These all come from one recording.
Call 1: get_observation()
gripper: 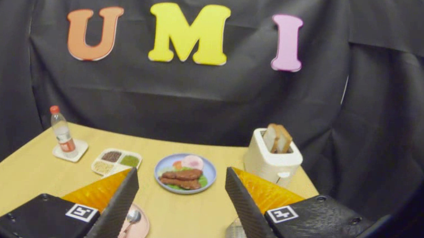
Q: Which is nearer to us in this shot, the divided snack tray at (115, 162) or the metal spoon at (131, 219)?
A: The metal spoon, it seems.
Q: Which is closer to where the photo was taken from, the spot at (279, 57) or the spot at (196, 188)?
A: The spot at (196, 188) is nearer the lens.
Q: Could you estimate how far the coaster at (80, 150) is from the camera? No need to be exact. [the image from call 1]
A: 56 cm.
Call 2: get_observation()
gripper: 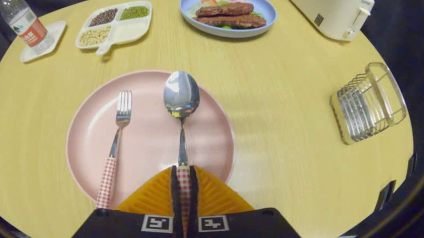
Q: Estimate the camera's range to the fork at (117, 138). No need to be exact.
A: Around 20 cm.
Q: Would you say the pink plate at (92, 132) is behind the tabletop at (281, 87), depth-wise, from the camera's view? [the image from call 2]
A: no
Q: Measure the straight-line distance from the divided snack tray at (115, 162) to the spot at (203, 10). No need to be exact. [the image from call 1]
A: I get 78 cm.
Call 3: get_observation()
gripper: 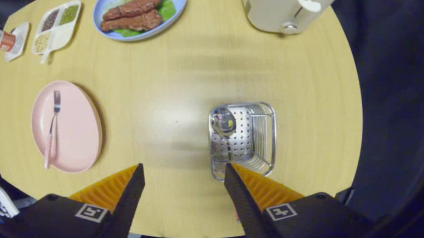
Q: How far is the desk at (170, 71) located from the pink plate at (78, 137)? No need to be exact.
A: It comes to 24 cm.
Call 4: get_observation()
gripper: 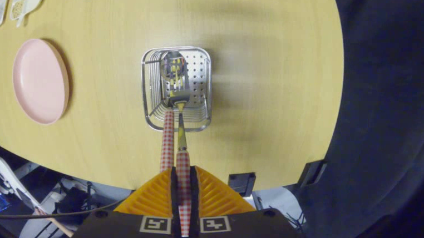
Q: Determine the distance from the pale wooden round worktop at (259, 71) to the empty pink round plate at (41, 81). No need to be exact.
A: The distance is about 46 cm.
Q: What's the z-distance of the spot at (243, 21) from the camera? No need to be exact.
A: About 25 cm.
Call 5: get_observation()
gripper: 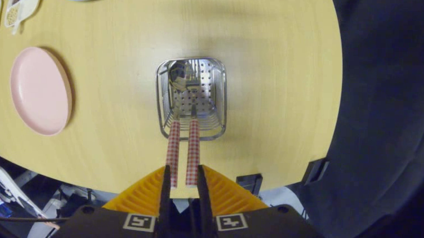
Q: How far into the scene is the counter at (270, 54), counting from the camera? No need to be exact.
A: About 28 cm from the camera.
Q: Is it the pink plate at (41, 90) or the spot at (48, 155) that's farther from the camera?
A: I'd go with the spot at (48, 155).
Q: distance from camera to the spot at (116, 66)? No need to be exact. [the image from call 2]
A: 26 cm from the camera.
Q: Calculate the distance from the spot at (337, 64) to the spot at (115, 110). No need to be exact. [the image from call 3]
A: It comes to 47 cm.
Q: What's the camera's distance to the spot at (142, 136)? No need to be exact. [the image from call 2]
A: It's roughly 21 cm from the lens.
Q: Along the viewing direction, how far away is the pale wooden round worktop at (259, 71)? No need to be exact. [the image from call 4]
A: 28 cm, roughly.
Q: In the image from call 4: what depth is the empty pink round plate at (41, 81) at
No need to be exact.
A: Depth: 25 cm.
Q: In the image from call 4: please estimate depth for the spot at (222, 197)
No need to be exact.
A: About 10 cm from the camera.
